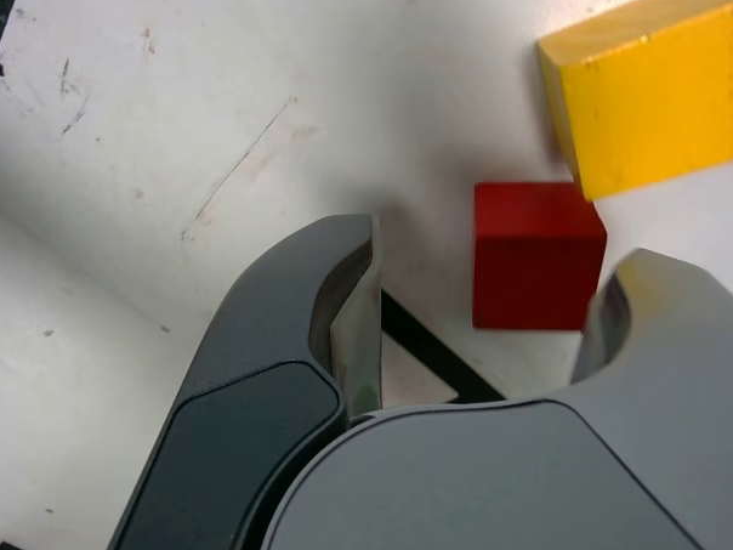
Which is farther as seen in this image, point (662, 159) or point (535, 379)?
point (535, 379)

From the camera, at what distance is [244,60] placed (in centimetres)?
16.3

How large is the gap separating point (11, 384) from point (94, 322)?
107 mm

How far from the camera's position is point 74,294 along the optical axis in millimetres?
247

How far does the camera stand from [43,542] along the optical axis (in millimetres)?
467

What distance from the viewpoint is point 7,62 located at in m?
0.18

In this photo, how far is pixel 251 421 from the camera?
0.07 meters

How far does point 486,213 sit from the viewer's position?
157 mm

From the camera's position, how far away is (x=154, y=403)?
29.6 centimetres

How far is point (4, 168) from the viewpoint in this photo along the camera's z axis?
205 mm

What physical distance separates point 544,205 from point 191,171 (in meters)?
0.14

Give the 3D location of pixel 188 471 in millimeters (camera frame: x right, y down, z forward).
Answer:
(-23, 26, 62)

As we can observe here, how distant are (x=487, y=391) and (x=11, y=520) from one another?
48.1 centimetres

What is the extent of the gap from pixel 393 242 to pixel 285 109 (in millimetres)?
67

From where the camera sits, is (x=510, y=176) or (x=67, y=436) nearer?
(x=510, y=176)

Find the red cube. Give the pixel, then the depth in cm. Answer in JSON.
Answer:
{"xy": [537, 256], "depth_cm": 14.4}

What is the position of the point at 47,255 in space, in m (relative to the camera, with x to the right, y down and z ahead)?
(-0.159, -0.010, 0.233)

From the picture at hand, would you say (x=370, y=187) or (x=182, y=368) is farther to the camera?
(x=182, y=368)
